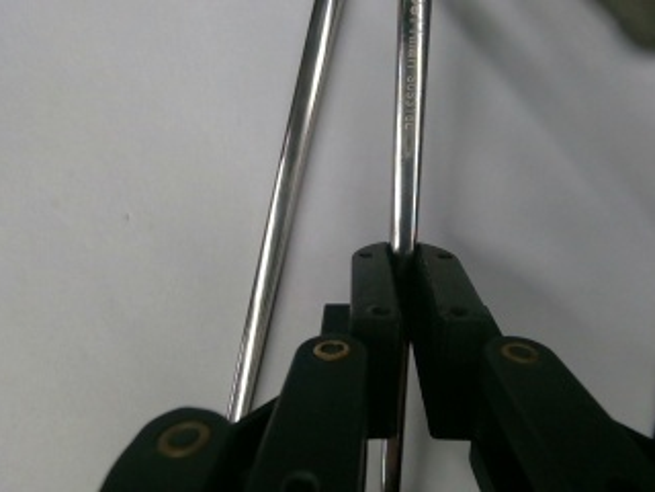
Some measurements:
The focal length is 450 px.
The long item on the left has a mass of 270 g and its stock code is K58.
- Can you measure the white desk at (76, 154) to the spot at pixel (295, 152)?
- around 6.4 centimeters
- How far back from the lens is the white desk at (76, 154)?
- around 13.2 centimeters
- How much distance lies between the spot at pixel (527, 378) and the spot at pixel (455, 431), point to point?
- around 1.9 centimeters
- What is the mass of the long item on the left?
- The long item on the left has a mass of 270 g.
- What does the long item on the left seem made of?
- Shiny metal, possibly steel
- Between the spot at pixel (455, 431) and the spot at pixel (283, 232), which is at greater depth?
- the spot at pixel (283, 232)
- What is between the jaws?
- The gripper's jaws are around a thin, shiny rod with engraved lettering.
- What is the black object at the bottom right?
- Part of the robot gripper
